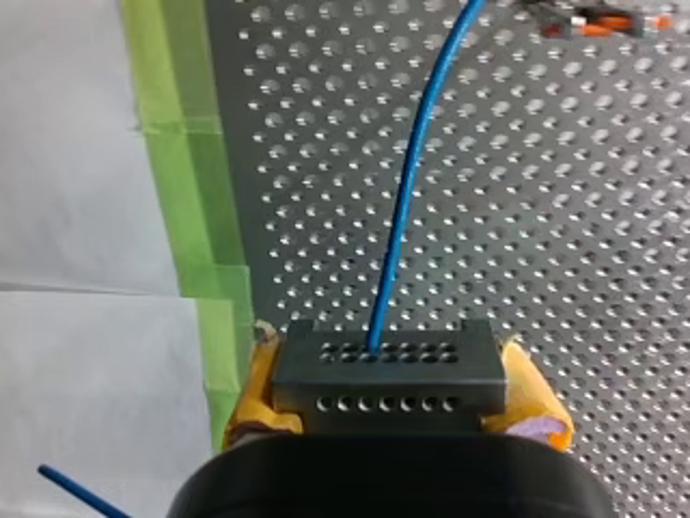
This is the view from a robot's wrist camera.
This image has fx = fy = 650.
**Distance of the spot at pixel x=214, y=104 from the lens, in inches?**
16.2 in from the camera.

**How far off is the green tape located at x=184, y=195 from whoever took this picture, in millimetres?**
That's 439 mm.

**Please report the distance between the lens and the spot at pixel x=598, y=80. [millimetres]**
Approximately 375 mm.

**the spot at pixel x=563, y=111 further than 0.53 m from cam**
nope

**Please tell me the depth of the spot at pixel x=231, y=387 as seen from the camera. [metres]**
It's roughly 0.502 m from the lens.

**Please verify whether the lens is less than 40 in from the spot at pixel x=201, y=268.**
yep

